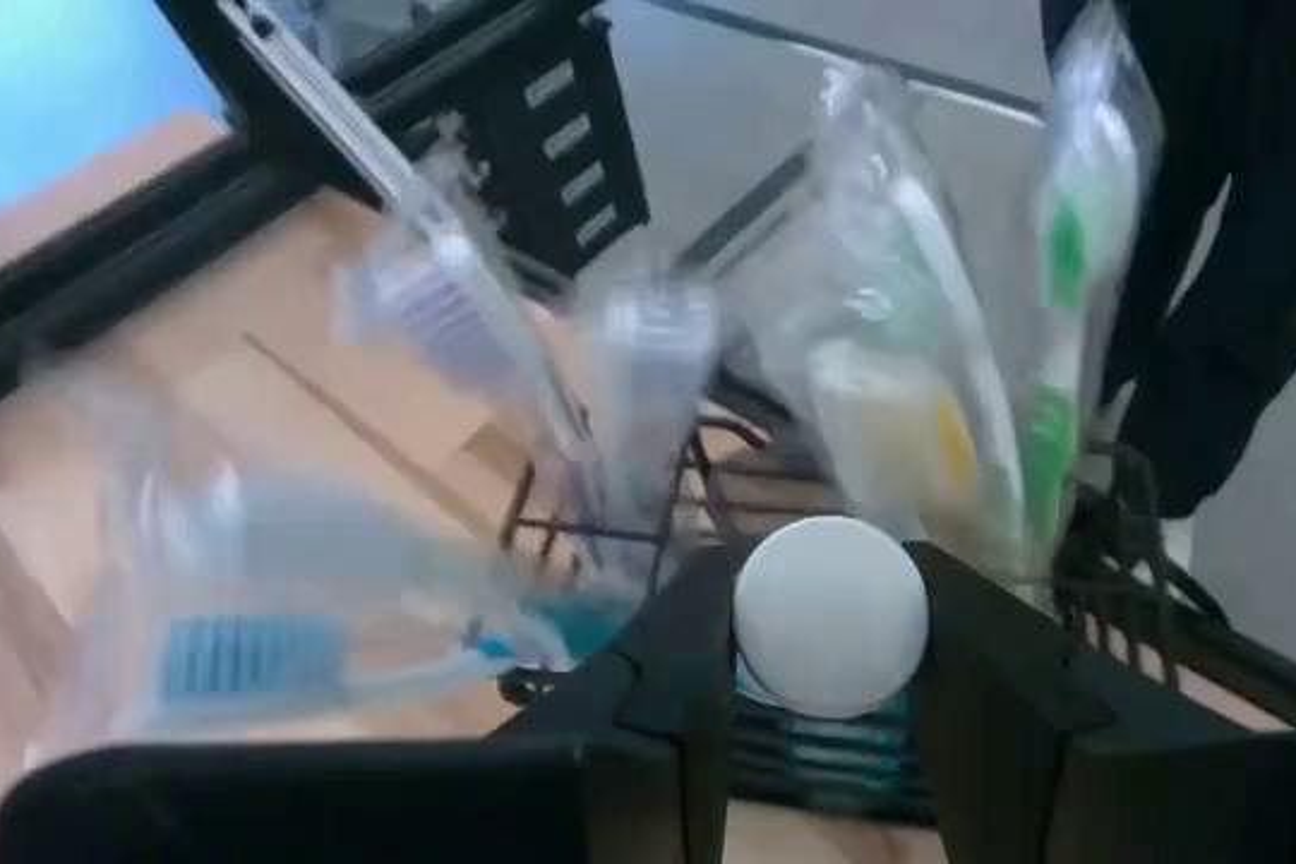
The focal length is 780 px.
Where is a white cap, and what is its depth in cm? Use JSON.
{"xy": [829, 584], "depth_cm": 9.0}
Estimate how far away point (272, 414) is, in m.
0.36
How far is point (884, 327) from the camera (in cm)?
11.9
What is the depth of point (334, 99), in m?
0.41
